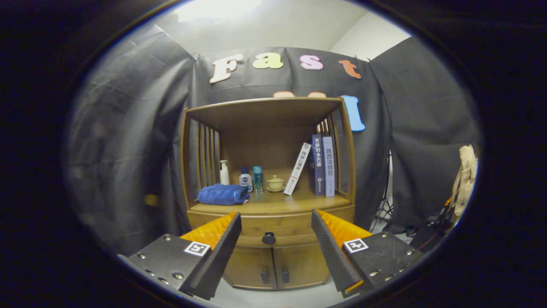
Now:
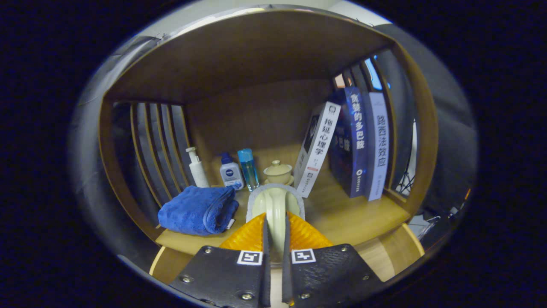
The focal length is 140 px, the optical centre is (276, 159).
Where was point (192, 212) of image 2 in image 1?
[226, 189]
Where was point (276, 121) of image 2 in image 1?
[277, 152]
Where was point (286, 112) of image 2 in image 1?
[284, 147]
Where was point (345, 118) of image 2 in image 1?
[312, 151]
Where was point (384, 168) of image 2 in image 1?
[333, 176]
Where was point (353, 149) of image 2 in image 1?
[315, 166]
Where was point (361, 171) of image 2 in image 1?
[320, 179]
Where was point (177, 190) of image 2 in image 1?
[209, 183]
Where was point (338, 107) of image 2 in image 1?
[309, 145]
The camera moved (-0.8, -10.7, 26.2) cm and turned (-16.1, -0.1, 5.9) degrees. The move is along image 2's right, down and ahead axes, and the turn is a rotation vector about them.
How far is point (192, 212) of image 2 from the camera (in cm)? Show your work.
In image 1: (226, 189)
Lens distortion: too large to triangulate
Depth by eye ≈ 21.1 cm
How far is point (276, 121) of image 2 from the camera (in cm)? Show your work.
In image 1: (277, 152)
Lens distortion: too large to triangulate
Depth by eye ≈ 42.4 cm
